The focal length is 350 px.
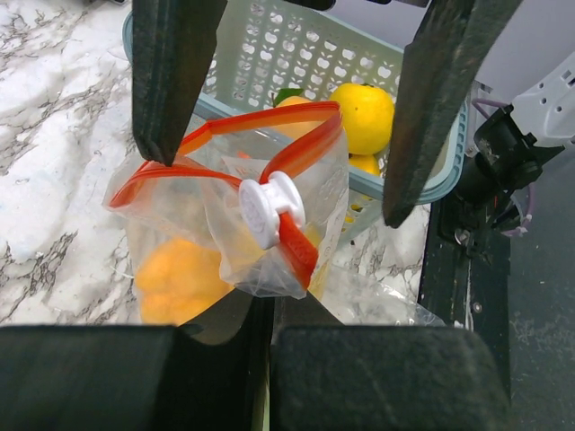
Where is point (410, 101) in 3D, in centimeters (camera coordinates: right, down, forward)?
(3.1, -3.1, 9.2)

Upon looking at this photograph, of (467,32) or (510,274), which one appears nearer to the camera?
(467,32)

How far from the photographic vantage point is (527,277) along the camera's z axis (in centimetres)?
48.8

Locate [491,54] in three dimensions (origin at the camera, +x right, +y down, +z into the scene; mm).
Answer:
(377, -311, 652)

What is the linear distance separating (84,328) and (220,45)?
16.97 inches

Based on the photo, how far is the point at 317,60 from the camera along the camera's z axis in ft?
1.32

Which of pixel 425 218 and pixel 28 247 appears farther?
pixel 425 218

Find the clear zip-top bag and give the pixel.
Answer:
(269, 260)

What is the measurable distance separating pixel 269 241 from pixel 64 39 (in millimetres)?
558

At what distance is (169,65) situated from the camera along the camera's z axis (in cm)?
7.9

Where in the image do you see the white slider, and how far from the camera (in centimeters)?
(268, 209), 7.8 centimeters

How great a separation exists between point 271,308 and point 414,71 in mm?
75

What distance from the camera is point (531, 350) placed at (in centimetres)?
43.1

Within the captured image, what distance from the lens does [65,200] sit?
0.37 m

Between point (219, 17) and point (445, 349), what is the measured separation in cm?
11.1

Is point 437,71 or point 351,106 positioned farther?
point 351,106

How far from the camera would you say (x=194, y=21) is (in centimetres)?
8.8

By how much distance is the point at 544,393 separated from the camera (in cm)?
40.7

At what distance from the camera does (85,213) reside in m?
0.37
